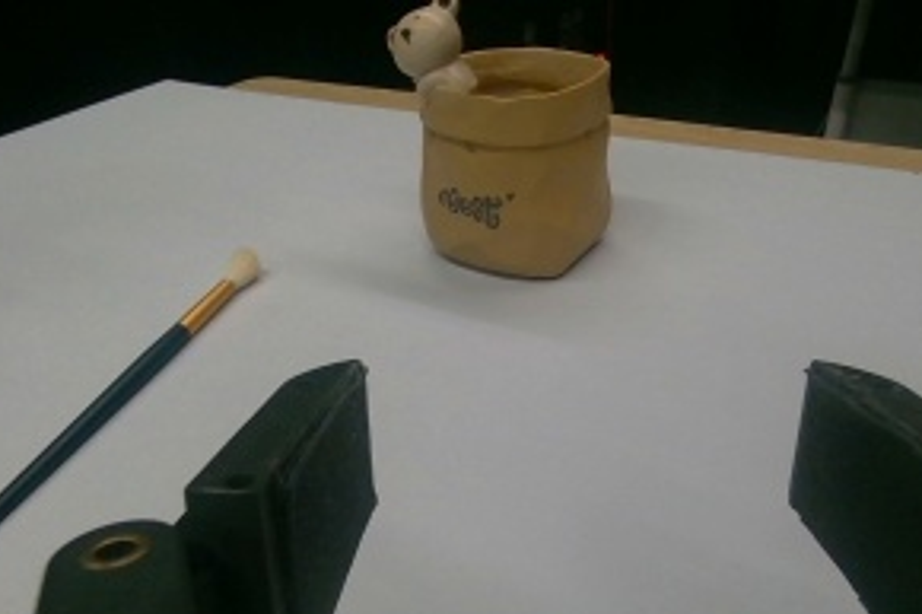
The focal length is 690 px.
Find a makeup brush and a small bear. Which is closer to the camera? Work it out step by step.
Makeup brush: pixel (240, 272), depth ~ 30.6 cm
Small bear: pixel (424, 39), depth ~ 25.6 cm
Comparison: 25.6 < 30.6
Closer: small bear
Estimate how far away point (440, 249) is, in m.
0.309
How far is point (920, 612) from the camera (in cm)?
7.3
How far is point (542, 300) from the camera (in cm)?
28.5
